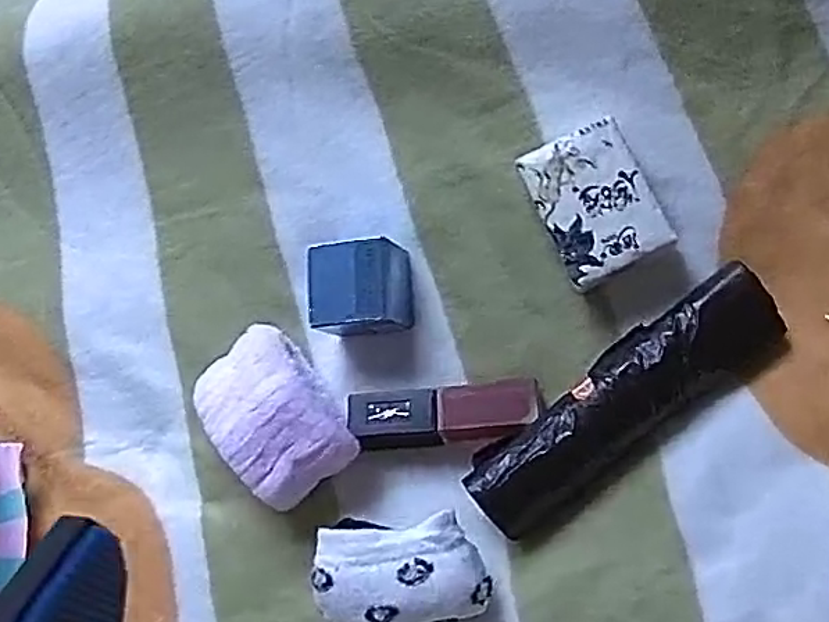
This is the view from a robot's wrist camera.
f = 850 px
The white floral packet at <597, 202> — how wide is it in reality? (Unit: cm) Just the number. 4.6
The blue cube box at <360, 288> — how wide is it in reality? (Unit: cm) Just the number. 4.5
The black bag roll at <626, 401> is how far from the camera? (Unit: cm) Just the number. 32.1
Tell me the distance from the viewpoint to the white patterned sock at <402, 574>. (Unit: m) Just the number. 0.302
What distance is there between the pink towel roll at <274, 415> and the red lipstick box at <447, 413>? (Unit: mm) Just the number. 70
